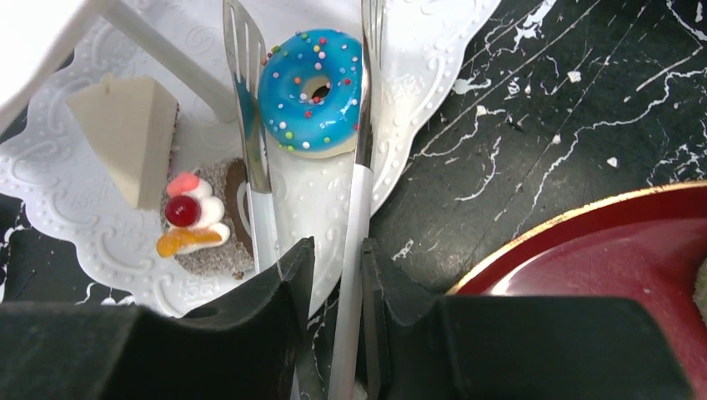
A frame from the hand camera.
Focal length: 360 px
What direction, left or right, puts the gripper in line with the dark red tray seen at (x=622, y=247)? right
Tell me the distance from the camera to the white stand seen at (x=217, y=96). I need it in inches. 8.1
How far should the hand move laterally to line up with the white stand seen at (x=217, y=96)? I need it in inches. left 2.7
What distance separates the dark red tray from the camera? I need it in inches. 6.2
